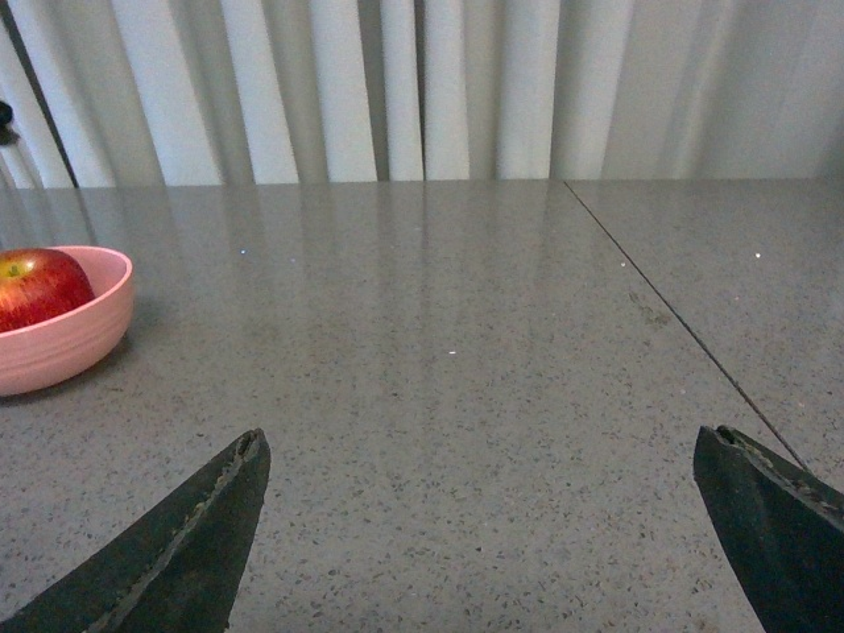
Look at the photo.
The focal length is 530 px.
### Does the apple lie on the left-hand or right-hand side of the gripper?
Left, that's it.

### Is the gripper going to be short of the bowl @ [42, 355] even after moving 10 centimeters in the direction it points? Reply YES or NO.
YES

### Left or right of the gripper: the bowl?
Pretty sure it's left.

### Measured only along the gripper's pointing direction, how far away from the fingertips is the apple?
Around 22.2 centimeters to go.

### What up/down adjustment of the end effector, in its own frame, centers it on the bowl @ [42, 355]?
Shift 9.2 centimeters down.

